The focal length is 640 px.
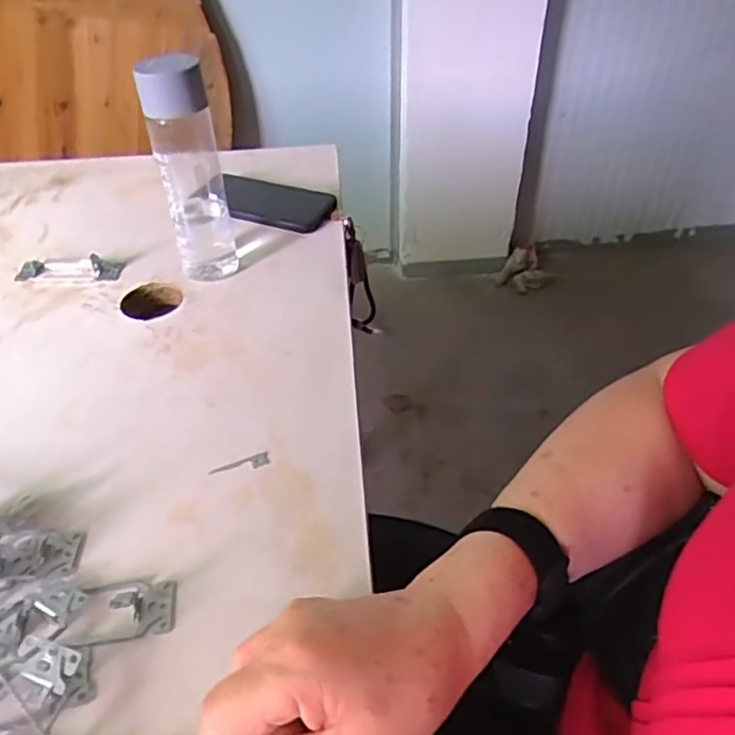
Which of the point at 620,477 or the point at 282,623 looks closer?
the point at 282,623

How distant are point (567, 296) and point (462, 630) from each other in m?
1.53

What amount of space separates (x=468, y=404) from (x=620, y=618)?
3.576 ft

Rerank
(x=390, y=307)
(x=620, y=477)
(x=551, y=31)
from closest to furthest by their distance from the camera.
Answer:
(x=620, y=477) < (x=551, y=31) < (x=390, y=307)

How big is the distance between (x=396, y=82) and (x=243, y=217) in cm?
103.1

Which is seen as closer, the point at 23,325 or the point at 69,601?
the point at 69,601

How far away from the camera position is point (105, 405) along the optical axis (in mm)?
513

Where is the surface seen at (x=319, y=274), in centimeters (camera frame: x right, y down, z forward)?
(-4.9, -9.5, 65.5)

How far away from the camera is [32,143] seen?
1.42 m

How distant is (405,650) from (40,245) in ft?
2.02

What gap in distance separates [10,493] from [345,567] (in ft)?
0.82

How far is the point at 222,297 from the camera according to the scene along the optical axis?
0.62m

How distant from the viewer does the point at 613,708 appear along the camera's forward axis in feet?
1.23

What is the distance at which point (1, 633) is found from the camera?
0.38 meters

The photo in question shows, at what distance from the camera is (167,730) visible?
0.34 metres

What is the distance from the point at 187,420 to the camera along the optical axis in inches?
19.68

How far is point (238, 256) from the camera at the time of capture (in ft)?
2.18

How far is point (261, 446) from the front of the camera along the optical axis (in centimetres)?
48.0

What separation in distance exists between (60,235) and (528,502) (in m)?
0.61

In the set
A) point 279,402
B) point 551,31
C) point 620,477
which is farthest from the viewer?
point 551,31

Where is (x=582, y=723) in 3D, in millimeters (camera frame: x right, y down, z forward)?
(127, 211, 378)

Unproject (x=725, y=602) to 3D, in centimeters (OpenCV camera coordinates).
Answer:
(13.8, 9.1, 24.7)

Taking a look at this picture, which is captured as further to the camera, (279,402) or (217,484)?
(279,402)
